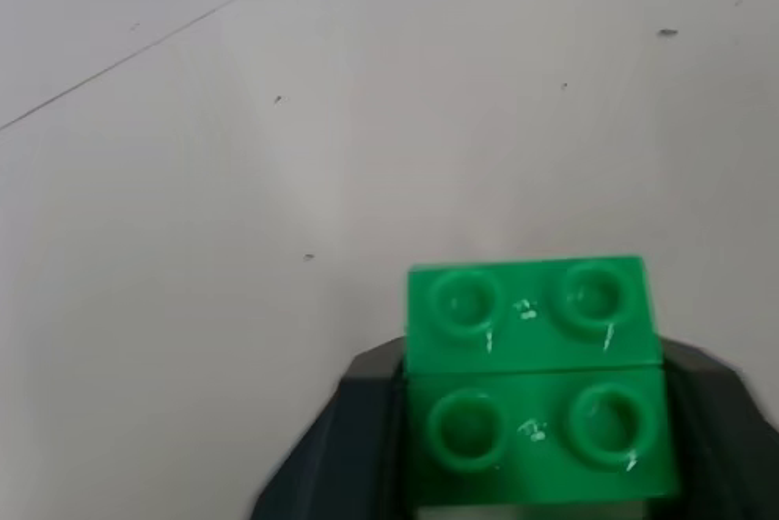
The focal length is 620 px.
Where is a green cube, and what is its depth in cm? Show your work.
Location: (558, 314)
Endpoints: (407, 322), (650, 311)
Span in pixels = sqrt((650 - 407)^2 + (322 - 311)^2) = 243 px
Real span: about 3.2 cm
Distance = focal length * real span / span in pixels = 620 * 3.2 / 243 = 8.2 cm
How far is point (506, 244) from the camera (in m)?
0.132
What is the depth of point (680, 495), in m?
0.073
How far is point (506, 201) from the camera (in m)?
0.136
